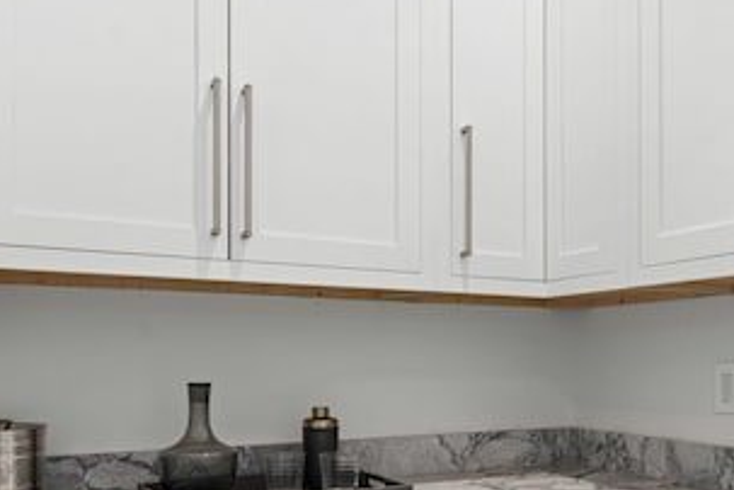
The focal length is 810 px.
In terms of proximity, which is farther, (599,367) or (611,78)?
(599,367)

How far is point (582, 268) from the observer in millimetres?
1736

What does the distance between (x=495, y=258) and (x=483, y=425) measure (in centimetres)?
55

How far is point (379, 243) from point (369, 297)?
0.34 metres

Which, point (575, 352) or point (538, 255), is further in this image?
point (575, 352)

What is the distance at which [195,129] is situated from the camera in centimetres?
161

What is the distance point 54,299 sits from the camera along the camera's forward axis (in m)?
1.82

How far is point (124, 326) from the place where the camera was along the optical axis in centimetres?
187

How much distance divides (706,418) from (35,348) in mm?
1474

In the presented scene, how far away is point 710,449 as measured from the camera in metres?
1.74

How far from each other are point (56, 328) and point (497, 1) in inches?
46.8

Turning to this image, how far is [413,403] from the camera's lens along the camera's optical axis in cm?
207

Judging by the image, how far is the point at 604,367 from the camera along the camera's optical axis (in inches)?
84.2

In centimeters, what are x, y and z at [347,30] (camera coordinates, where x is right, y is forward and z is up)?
(-3, 174, 43)

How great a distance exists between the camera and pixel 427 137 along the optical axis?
1.79 meters

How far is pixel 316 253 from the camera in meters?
1.67

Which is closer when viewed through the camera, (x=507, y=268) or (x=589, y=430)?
(x=507, y=268)

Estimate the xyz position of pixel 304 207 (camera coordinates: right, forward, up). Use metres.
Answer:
(-0.12, 1.67, 0.07)

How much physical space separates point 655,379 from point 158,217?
122cm

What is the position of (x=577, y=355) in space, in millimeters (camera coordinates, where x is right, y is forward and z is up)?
(607, 2260, -316)

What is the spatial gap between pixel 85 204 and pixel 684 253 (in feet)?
3.52
